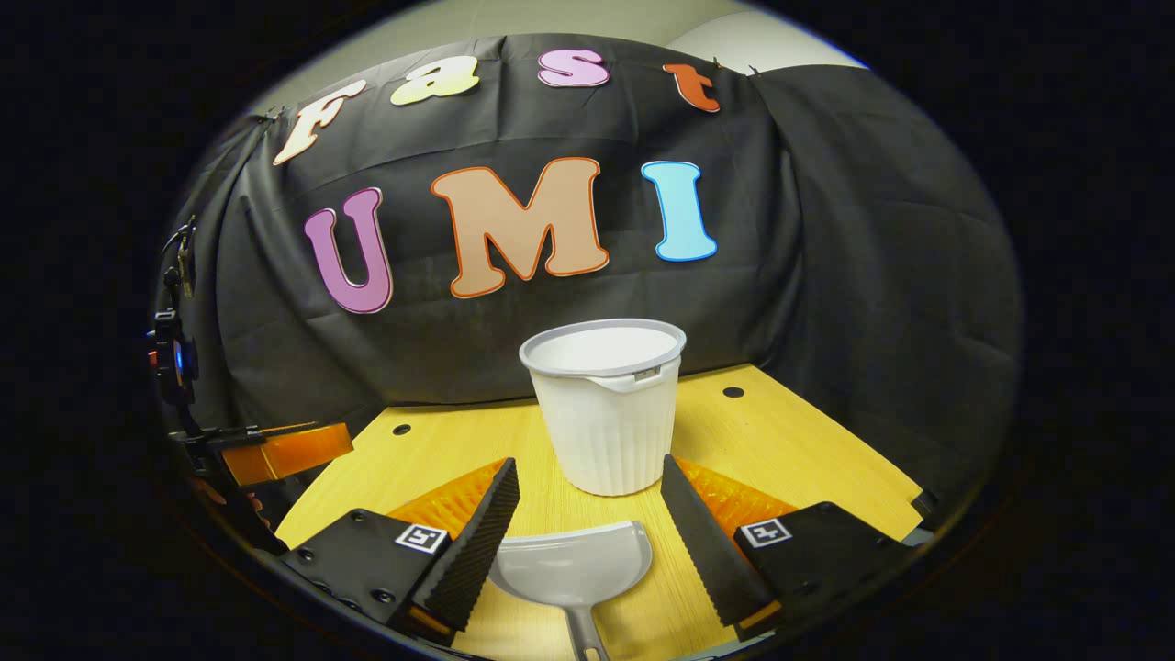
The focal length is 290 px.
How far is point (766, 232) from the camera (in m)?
0.656
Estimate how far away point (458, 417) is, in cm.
68.7
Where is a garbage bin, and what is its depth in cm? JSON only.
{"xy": [606, 413], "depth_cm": 32.2}
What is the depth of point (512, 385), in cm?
71.3
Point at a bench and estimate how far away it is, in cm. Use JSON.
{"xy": [780, 450], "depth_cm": 41.0}
